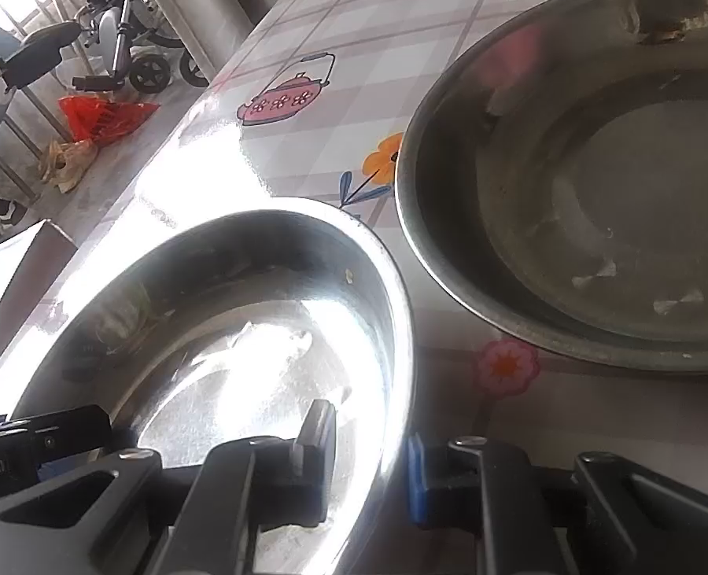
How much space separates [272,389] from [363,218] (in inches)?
3.77

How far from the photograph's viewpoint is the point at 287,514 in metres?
0.096

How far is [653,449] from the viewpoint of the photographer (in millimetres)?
138

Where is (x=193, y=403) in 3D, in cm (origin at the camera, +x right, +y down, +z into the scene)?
(-5.9, 4.3, 20.7)

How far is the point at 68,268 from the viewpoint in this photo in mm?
378

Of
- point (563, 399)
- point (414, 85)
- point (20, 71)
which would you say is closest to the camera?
point (563, 399)

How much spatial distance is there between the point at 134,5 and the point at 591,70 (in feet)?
5.922

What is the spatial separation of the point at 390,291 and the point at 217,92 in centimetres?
35.4

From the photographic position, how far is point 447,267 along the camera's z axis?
6.53 inches

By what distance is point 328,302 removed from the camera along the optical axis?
19.8cm

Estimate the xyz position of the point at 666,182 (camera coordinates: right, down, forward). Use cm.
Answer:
(11.2, -3.7, 18.6)

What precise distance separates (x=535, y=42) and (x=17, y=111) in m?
2.504

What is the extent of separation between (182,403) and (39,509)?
14.2cm

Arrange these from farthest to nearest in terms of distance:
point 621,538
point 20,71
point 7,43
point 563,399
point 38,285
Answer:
1. point 7,43
2. point 20,71
3. point 38,285
4. point 563,399
5. point 621,538

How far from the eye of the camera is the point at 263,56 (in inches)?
17.66

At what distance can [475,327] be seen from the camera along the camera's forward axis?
191 mm

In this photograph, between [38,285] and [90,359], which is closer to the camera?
[90,359]

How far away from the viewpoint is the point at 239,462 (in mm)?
87

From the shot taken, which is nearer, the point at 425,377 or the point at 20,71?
the point at 425,377

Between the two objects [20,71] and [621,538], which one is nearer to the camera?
[621,538]

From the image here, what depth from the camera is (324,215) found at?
187 mm

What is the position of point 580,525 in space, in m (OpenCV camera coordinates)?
(0.034, 0.036, 0.078)
